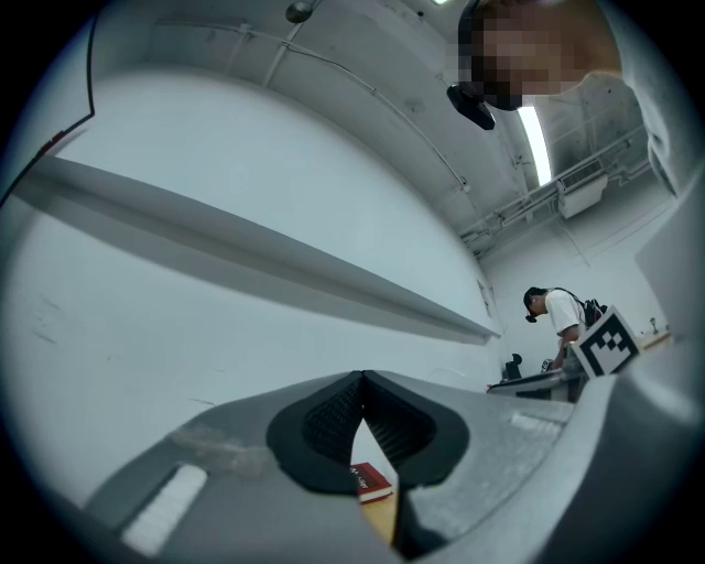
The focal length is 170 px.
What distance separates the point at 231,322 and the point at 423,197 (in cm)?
218.4

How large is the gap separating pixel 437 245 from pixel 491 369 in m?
1.83

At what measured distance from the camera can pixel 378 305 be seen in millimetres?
805

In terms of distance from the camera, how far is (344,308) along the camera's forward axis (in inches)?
26.49

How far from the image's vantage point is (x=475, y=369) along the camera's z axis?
1.31 m

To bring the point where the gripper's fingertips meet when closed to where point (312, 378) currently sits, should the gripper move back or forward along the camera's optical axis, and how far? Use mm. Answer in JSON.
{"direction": "forward", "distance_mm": 378}

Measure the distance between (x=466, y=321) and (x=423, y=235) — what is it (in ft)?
2.58

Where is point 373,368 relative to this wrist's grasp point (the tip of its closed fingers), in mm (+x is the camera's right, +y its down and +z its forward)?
(71, 298, 536)

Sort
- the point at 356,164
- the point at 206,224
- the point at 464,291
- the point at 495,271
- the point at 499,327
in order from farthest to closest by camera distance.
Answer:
the point at 495,271, the point at 499,327, the point at 464,291, the point at 356,164, the point at 206,224

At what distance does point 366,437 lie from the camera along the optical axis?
1.578 ft

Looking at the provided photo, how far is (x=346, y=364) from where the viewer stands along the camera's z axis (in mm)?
583

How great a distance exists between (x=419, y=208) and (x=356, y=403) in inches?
66.01

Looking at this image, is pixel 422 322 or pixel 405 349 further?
pixel 422 322

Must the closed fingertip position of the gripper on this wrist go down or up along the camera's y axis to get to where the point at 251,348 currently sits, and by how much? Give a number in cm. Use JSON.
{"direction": "down", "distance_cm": 13.2}

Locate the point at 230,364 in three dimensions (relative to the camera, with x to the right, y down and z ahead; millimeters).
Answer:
(-338, 218, 366)

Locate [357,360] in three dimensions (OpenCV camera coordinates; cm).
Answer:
(1.0, 30.0, 61.5)

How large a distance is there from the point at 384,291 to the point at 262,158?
0.76 metres

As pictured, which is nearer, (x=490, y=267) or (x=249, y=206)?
(x=249, y=206)

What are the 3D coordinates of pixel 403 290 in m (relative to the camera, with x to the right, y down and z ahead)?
(0.221, 0.028, 0.734)

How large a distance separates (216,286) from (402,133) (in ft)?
6.29

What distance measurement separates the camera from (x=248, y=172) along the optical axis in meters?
0.44

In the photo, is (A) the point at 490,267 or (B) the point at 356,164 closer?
(B) the point at 356,164

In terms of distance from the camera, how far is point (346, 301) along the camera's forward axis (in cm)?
69.4

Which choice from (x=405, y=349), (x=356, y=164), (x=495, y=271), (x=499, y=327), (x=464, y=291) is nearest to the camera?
(x=405, y=349)

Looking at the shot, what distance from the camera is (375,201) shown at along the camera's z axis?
0.91 m

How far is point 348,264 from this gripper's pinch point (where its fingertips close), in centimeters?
47.9

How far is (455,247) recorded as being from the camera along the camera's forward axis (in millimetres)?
1786
